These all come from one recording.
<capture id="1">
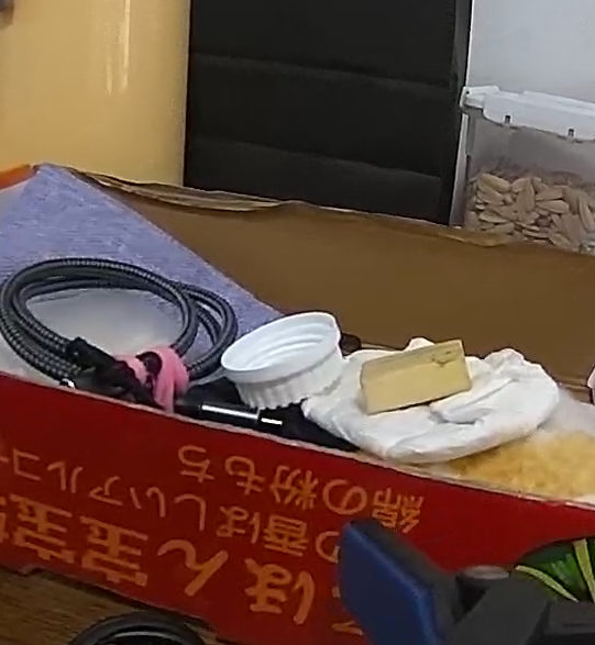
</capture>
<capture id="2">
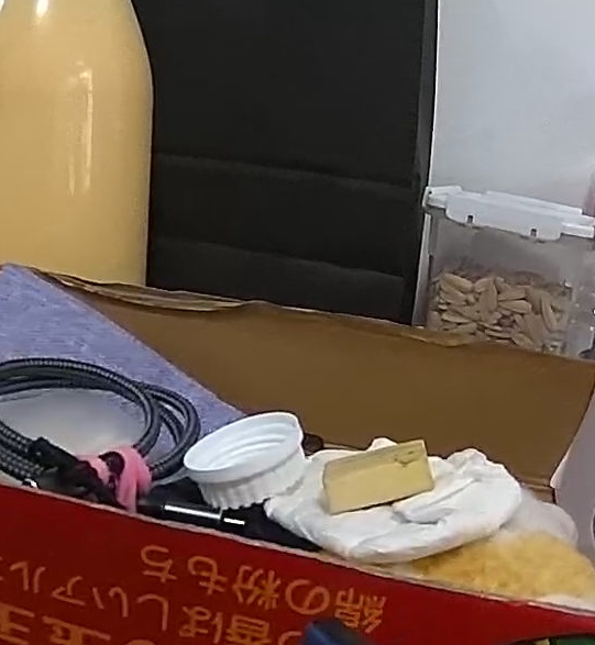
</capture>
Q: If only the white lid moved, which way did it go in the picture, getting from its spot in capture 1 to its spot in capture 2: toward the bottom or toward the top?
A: toward the bottom
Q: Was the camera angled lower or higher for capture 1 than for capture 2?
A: lower
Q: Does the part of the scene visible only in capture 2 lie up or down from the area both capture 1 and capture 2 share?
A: up
